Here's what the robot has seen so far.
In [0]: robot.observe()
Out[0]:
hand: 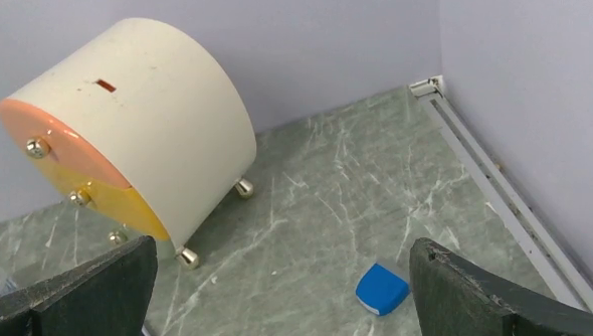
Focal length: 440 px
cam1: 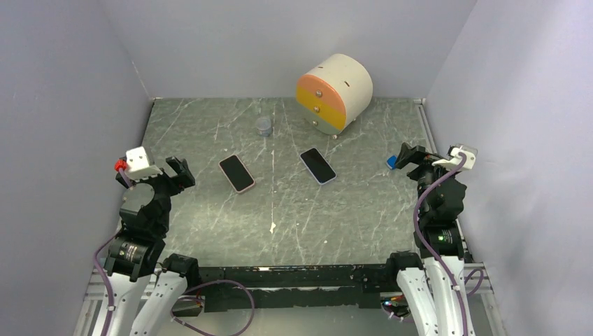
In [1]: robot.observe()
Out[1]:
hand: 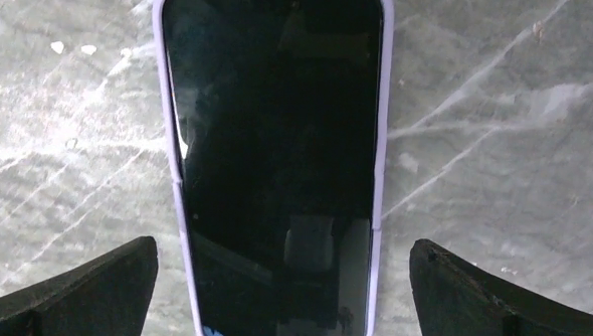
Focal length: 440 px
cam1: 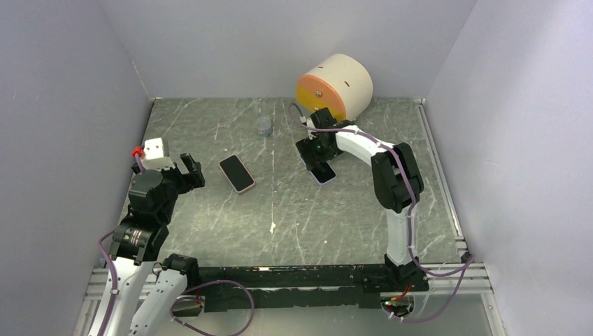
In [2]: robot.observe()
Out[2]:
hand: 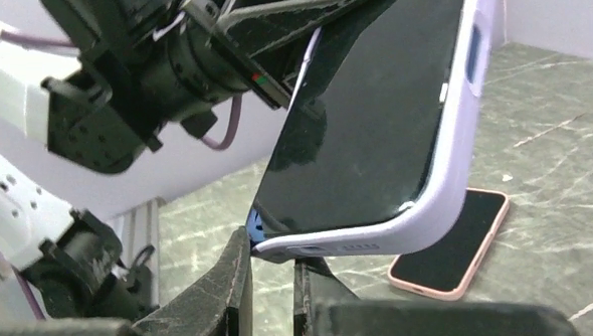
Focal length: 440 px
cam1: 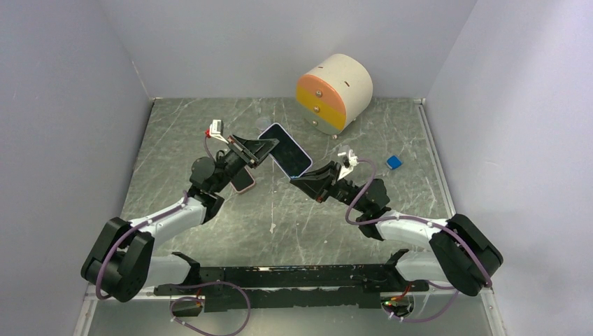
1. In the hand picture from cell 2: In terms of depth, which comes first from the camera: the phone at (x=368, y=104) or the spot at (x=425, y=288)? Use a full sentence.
Between the phone at (x=368, y=104) and the spot at (x=425, y=288), the one closer to the camera is the phone at (x=368, y=104).
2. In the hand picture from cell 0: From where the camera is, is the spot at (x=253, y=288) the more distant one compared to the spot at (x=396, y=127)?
no
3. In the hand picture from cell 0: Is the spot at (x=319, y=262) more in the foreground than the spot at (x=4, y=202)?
yes
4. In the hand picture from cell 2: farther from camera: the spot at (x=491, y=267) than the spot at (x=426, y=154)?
yes
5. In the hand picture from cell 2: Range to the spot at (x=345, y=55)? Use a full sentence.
Along the camera's viewing axis, the spot at (x=345, y=55) is 15.2 cm out.
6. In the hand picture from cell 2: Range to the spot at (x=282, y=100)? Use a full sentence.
The range from the camera to the spot at (x=282, y=100) is 22.1 cm.
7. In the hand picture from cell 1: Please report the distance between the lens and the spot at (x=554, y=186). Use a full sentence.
The spot at (x=554, y=186) appears at a camera distance of 16.6 cm.
